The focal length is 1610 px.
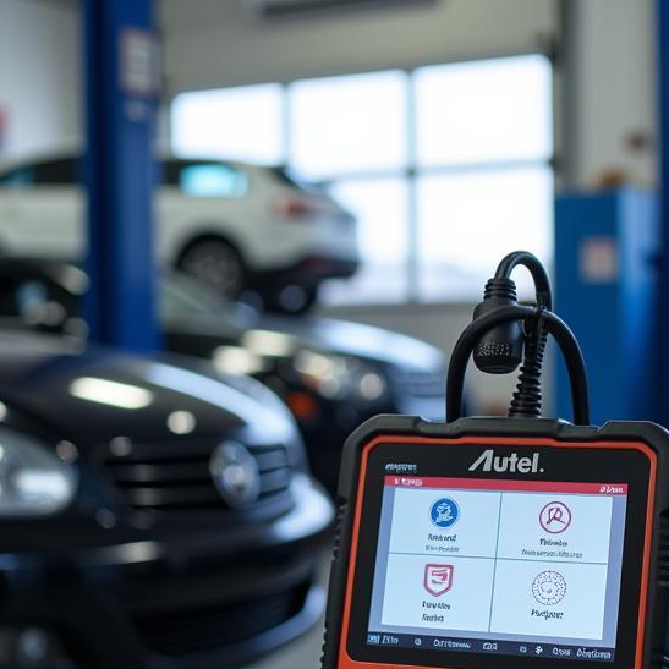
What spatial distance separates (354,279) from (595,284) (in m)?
4.21

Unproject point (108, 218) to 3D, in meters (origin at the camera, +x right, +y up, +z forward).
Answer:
(-0.77, 0.39, 5.43)

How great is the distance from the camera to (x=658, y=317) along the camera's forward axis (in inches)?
343

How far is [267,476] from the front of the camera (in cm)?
345

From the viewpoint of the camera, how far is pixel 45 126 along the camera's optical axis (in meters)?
13.5

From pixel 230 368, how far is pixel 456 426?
17.7ft

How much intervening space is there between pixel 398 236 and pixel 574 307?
401 centimetres

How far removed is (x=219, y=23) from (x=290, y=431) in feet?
32.5

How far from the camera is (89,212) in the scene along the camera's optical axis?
5466 mm

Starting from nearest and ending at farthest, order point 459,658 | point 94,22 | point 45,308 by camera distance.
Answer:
1. point 459,658
2. point 94,22
3. point 45,308

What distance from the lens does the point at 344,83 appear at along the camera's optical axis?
12.6 m

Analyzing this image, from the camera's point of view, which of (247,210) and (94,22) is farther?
(247,210)

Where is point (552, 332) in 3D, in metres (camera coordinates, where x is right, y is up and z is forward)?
(0.15, 0.00, 1.15)

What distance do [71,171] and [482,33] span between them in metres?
3.17

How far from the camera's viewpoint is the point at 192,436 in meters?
3.25

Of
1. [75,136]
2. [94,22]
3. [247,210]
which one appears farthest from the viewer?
[75,136]

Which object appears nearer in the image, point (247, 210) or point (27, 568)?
point (27, 568)

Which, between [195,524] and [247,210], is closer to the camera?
[195,524]

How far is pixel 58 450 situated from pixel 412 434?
1.90 metres

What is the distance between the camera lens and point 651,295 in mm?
8678

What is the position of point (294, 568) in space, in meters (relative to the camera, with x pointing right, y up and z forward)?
(-0.08, -0.49, 3.35)

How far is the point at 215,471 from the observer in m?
3.24

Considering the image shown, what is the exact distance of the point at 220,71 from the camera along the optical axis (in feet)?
43.2
